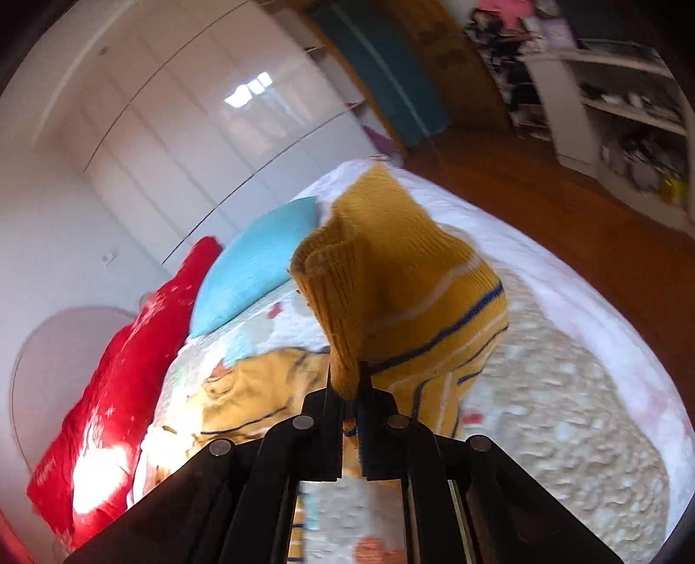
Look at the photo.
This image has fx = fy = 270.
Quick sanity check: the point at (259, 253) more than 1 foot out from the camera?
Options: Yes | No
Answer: Yes
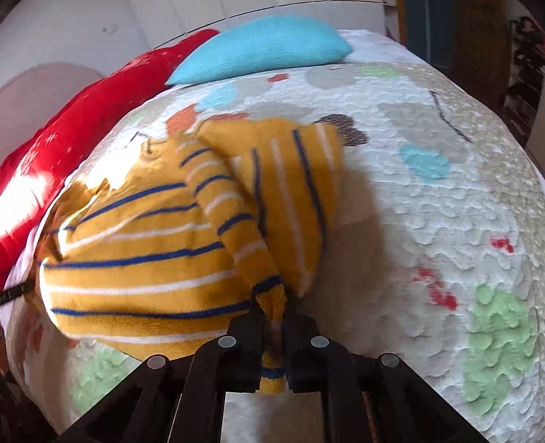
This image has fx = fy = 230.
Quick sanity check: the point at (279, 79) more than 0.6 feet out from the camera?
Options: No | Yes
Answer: Yes
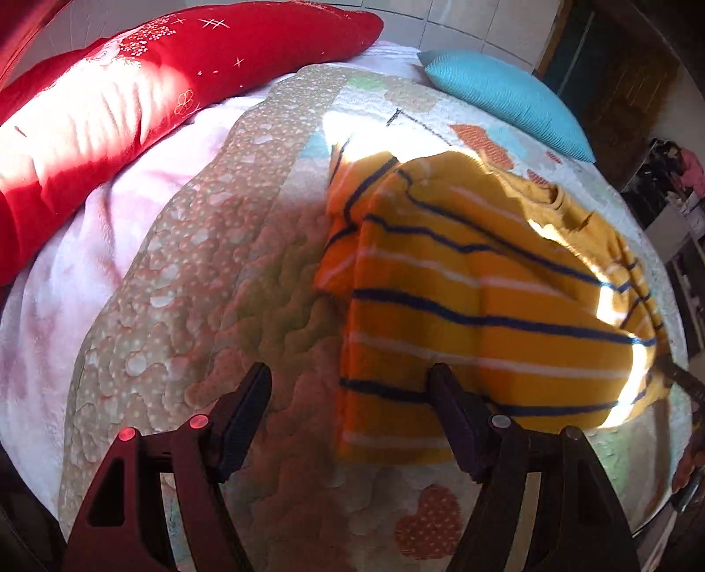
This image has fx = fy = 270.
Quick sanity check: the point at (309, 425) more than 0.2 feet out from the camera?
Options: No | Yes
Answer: Yes
